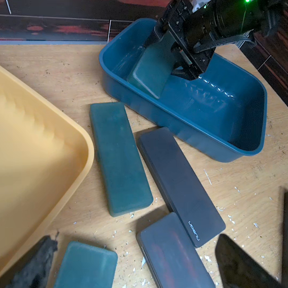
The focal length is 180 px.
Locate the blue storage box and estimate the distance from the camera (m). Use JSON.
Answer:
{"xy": [236, 149], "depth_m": 0.315}

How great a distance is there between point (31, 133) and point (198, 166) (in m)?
0.313

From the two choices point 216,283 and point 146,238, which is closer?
point 146,238

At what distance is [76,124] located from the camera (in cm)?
23.6

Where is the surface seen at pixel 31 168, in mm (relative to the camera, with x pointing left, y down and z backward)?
(174, 35, -263)

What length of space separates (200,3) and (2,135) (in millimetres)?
389

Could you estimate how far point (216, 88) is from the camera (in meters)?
0.497

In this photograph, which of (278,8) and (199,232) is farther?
(199,232)

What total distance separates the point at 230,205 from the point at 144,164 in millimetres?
176

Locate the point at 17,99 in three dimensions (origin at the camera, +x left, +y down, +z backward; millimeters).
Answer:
(199, -65, -265)

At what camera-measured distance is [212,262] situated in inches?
11.55

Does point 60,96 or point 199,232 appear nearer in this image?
point 199,232

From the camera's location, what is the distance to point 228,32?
0.227 meters

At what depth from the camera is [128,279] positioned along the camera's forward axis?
0.812 ft

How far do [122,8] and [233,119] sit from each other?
14.96 inches

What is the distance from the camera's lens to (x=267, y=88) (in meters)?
0.593

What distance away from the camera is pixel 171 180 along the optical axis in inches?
12.19

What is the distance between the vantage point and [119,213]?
0.261 metres
